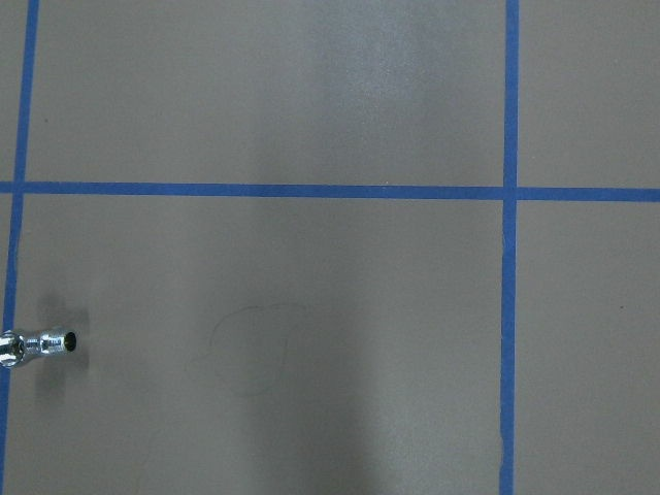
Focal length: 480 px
Distance of the spot at pixel (469, 403) from the lens?
a: 36.3 cm
b: 22.9 cm
a: 36.3 cm
Can you tell how far the spot at pixel (167, 236) is from the camera?
a: 39.0 cm
b: 20.9 cm
a: 39.0 cm
Depth reading at the spot at pixel (595, 108)?
a: 18.4 cm
b: 73.6 cm
c: 147.3 cm
d: 36.8 cm
d: 36.8 cm
What's the z-distance of the spot at pixel (571, 473) from the camera?
a: 24.4 cm
b: 35.4 cm
c: 51.2 cm
b: 35.4 cm
How far off is the spot at pixel (440, 23) from whoever took this picture?
a: 3.9 cm
b: 17.9 cm
c: 38.2 cm
d: 8.4 cm
c: 38.2 cm
Give me the range from the camera to the spot at pixel (393, 87).
a: 4.1 cm
b: 38.2 cm
c: 8.7 cm
d: 18.2 cm
b: 38.2 cm
